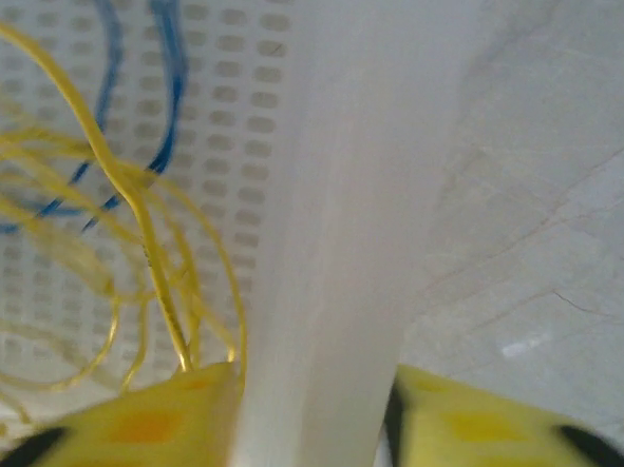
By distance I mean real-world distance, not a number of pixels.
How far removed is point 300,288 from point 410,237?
0.053m

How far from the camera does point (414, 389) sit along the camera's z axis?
0.078 m

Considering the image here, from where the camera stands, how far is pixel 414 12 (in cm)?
15.3

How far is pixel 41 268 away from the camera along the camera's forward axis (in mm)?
198

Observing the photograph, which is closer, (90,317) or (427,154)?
(427,154)

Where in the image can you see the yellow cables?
[129,201]

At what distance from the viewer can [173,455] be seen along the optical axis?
0.057 m

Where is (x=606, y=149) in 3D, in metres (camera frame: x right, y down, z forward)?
(0.113, -0.032, 0.159)

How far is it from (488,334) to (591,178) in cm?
7.5

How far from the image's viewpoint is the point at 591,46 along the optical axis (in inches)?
5.99

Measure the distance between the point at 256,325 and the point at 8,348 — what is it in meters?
0.135

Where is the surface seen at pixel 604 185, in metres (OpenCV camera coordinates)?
(0.114, -0.019, 0.162)

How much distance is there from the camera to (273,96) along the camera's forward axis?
0.163 m

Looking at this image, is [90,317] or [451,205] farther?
[90,317]

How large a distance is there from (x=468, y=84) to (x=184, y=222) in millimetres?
130

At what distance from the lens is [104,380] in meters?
0.209

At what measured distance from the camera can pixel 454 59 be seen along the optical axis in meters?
0.158
